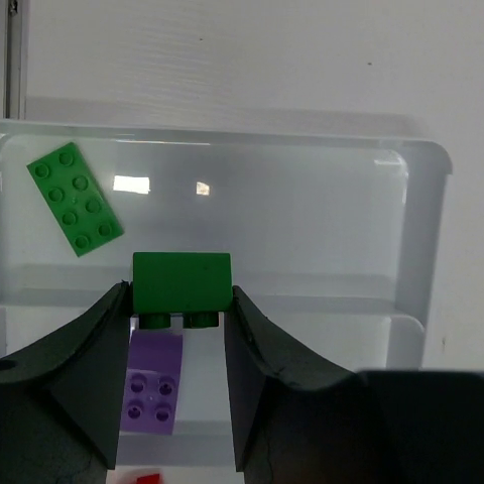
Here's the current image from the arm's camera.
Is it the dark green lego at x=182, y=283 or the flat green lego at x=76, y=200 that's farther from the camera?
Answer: the flat green lego
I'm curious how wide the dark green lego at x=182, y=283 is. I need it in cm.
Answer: approx. 1.9 centimetres
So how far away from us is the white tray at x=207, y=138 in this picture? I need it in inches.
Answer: approx. 9.6 inches
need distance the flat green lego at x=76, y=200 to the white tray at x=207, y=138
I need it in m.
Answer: approx. 0.089 metres
